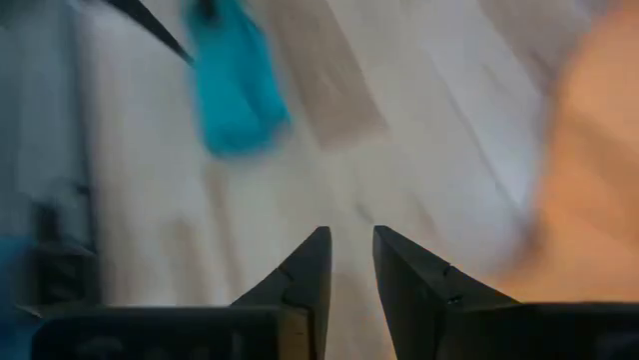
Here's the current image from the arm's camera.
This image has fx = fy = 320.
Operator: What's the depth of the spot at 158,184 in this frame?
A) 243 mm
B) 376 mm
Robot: A
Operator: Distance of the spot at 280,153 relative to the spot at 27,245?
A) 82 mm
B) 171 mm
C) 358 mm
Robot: B
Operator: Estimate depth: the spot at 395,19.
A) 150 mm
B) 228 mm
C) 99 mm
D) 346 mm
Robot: B
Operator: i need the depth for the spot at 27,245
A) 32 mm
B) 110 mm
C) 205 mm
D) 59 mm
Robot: C
